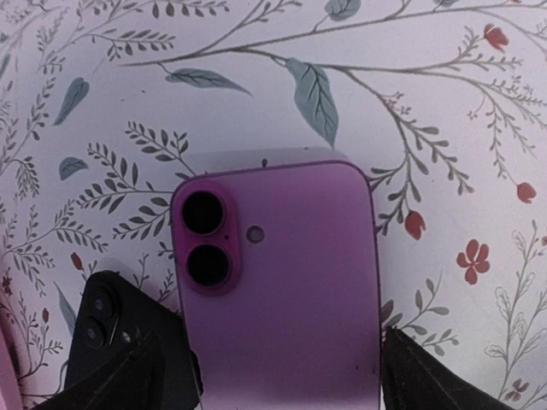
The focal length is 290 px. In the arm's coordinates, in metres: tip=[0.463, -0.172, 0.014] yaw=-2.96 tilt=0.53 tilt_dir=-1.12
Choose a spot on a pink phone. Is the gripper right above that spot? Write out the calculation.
Pink phone: pixel (276, 256)
Where the gripper would land: (271, 348)
Error right in the picture: about 0.002 m
Error up in the picture: about 0.033 m
Picture right, in the arm's axes = (cos(yaw), sin(yaw)) = (cos(-2.96), sin(-2.96)) = (-0.984, -0.181)
Picture up, in the arm's axes = (-sin(yaw), cos(yaw)) = (0.181, -0.984)
Move = error right * picture right + error up * picture up = 0.002 * (-0.984, -0.181) + 0.033 * (0.181, -0.984) = (0.004, -0.033) m
Goal = tip + move = (0.463, -0.172) + (0.004, -0.033) = (0.467, -0.205) m
Distance to move = sqrt(0.004^2 + (-0.033)^2) = 0.033 m
Lined up (within 0.02 m)? 0.033 >= 0.02, so no
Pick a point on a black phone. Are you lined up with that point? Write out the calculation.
Black phone: pixel (118, 315)
Where the gripper would land: (271, 348)
Error right in the picture: about -0.069 m
Error up in the picture: about 0.003 m
Picture right, in the arm's axes = (cos(yaw), sin(yaw)) = (cos(-2.96), sin(-2.96)) = (-0.984, -0.181)
Picture up, in the arm's axes = (-sin(yaw), cos(yaw)) = (0.181, -0.984)
Move = error right * picture right + error up * picture up = -0.069 * (-0.984, -0.181) + 0.003 * (0.181, -0.984) = (0.068, 0.010) m
Goal = tip + move = (0.463, -0.172) + (0.068, 0.010) = (0.531, -0.162) m
Distance to move = sqrt(0.068^2 + 0.010^2) = 0.069 m
Lined up (within 0.02 m)? 0.069 >= 0.02, so no
